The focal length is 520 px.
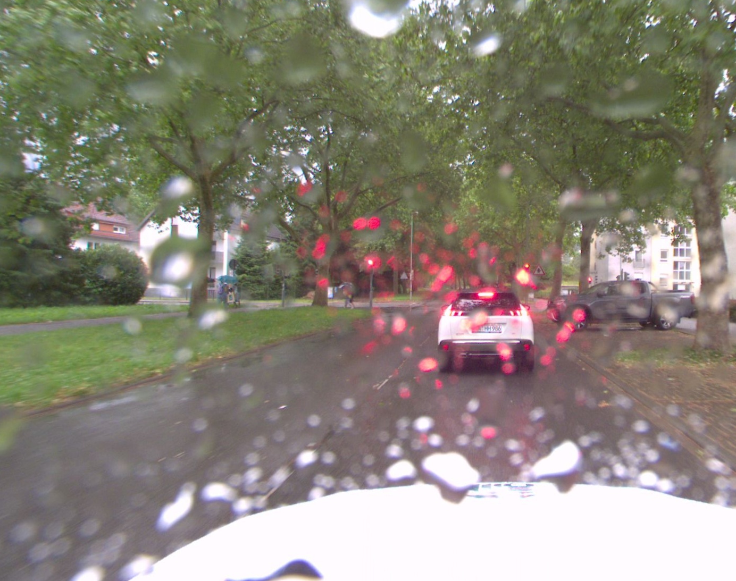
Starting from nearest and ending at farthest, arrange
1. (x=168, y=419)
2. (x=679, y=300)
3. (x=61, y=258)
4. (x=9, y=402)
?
(x=168, y=419) → (x=9, y=402) → (x=679, y=300) → (x=61, y=258)

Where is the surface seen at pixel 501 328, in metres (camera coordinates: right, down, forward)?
(2.35, 0.65, 8.69)

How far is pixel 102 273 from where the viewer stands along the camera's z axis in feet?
119

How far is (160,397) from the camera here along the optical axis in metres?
8.32

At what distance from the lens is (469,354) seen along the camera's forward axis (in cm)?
889

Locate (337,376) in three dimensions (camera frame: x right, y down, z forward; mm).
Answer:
(-431, 1489, 9488)

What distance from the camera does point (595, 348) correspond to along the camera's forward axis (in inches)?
468

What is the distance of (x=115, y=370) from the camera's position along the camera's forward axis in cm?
948

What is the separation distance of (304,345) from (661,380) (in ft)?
31.0

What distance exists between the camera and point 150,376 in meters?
9.69

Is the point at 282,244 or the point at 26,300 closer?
the point at 26,300

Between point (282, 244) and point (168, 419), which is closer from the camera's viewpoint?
point (168, 419)

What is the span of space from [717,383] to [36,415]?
30.0 ft

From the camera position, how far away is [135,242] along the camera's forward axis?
2936 inches

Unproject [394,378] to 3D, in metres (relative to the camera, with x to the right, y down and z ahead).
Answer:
(0.53, 1.48, 8.97)

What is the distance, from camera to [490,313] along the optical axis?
8.79m

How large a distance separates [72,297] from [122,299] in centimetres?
250

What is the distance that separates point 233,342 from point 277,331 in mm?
2893

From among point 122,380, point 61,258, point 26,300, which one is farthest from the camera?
point 61,258

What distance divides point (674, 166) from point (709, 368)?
24.7ft

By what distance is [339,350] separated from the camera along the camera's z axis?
12971 millimetres

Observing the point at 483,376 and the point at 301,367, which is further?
the point at 301,367

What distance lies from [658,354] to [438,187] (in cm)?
2557
